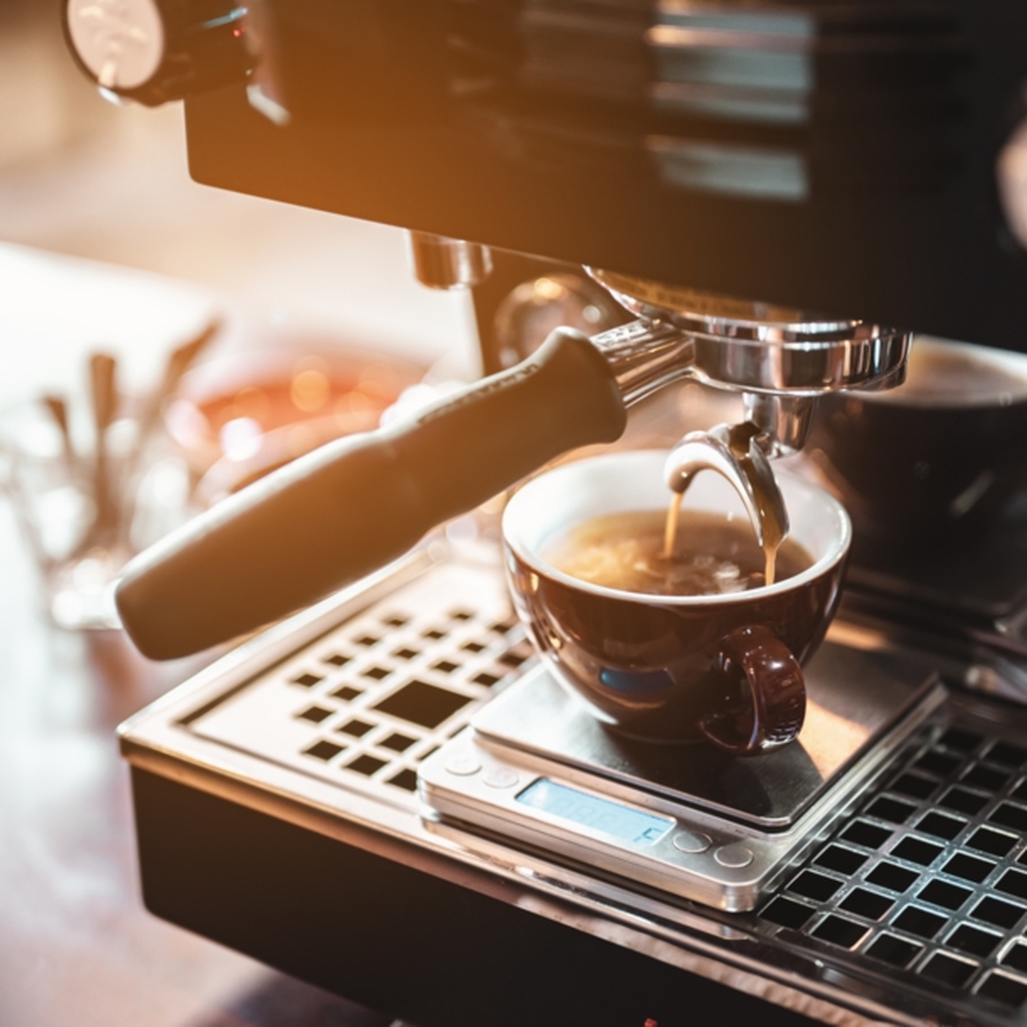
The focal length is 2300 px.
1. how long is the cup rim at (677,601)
Around 0.087 metres long.
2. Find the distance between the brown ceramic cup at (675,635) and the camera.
The camera is 0.565 metres from the brown ceramic cup at (675,635).
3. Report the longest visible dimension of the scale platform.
0.135 metres.
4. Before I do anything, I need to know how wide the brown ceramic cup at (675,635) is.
Maybe 0.082 metres.
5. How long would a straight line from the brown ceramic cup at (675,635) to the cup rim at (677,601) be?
0.009 metres or so.
